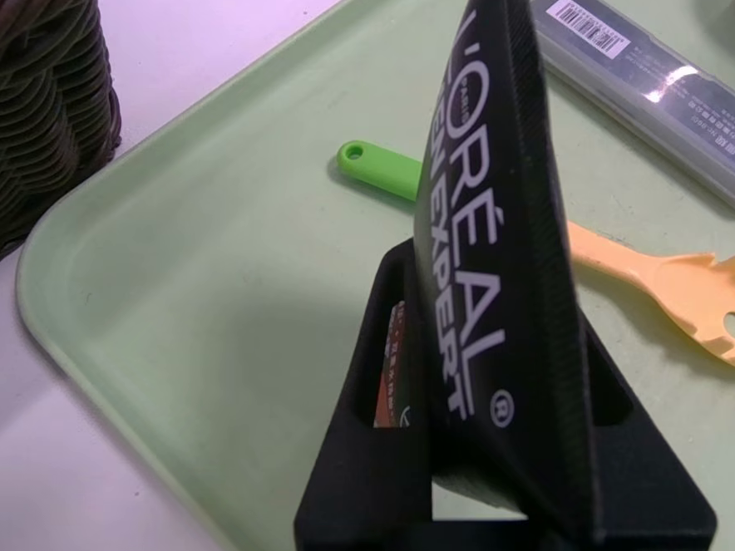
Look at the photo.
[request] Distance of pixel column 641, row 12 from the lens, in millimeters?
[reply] 230 millimetres
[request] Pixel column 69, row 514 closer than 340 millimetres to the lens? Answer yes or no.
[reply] Yes
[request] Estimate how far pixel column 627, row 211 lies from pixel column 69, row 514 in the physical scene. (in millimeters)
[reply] 209 millimetres
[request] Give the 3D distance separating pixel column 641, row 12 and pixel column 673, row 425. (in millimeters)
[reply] 182 millimetres
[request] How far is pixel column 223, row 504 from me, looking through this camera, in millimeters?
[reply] 160 millimetres
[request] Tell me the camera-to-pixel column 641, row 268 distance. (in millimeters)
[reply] 170 millimetres
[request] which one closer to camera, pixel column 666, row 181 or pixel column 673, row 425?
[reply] Pixel column 673, row 425
